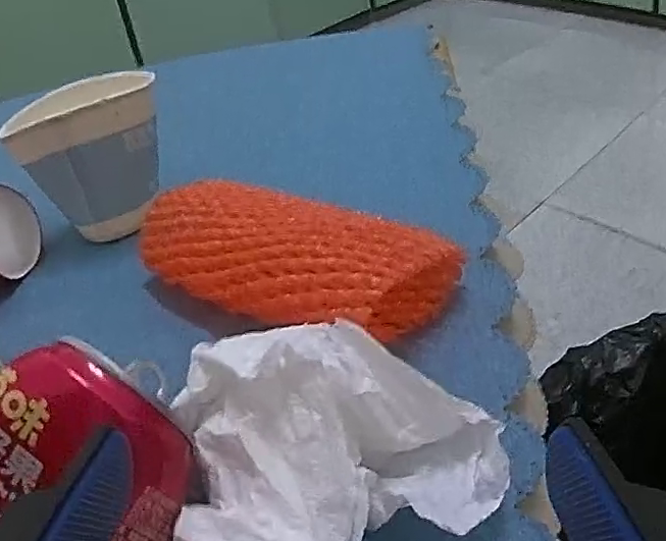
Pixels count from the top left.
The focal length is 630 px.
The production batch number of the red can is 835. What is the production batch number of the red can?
Batch number 835.
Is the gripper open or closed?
It is open.
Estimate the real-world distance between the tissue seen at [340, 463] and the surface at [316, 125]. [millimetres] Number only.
257
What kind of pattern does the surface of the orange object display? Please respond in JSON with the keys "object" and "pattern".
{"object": "orange object", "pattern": "net-like mesh"}
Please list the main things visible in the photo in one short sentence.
The photo shows a paper cup, an orange foam net sleeve, a crumpled white tissue, a red can, a partly visible round object, a blue surface, a black plastic bag and a tiled floor.
